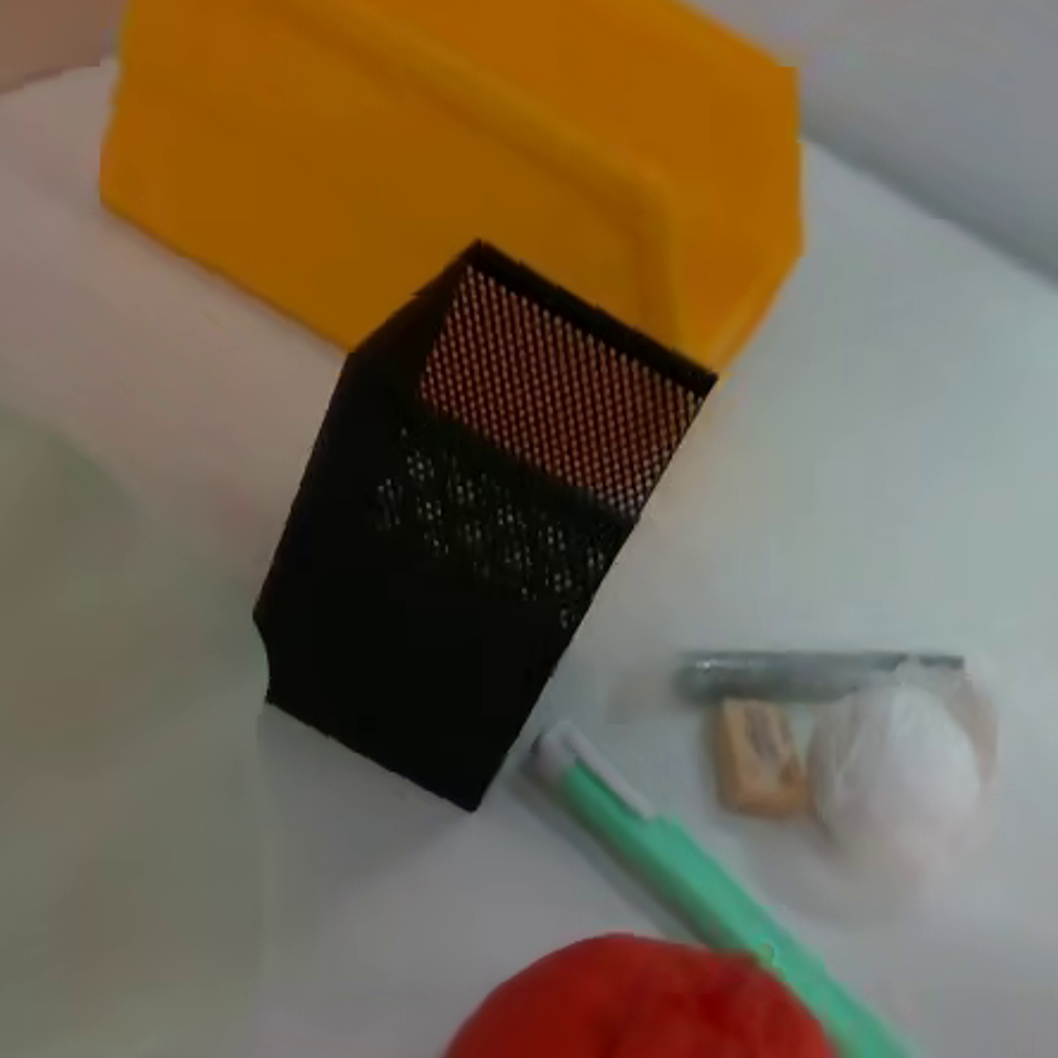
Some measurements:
* **the pen holder near (484, 523) / the trash can near (451, 129) distance:** 15.5 cm
* **sensor-to-pen holder distance:** 31.7 cm
* **the pen holder width, estimated:** 6.9 cm
* **the pen holder real-world length:** 12.6 cm
* **the trash can depth:** 42.1 cm
